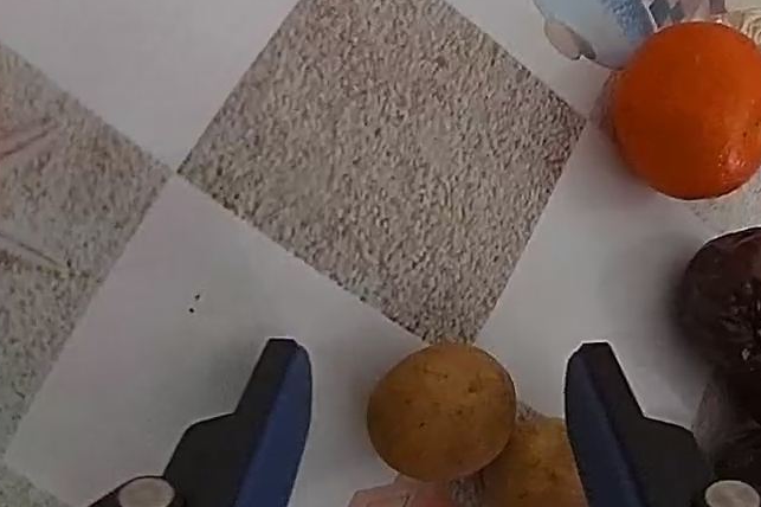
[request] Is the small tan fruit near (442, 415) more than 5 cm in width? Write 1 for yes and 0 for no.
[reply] 0
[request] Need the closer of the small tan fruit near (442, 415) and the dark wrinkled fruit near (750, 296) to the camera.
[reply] Should be the small tan fruit.
